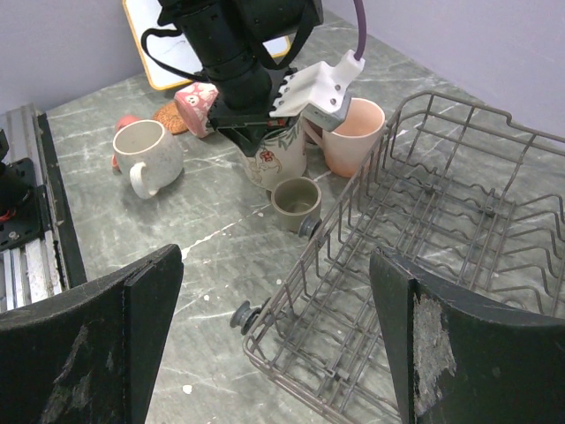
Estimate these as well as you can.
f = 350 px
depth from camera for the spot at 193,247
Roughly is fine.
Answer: Depth: 49 centimeters.
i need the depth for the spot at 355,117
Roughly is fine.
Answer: 52 centimeters or so.
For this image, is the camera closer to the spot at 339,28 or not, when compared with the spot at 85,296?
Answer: no
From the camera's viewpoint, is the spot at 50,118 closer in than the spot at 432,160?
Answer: no
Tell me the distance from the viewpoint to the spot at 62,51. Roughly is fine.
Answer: Maybe 71 centimeters.
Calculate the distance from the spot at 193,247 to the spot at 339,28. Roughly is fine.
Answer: I'd say 63 centimeters.
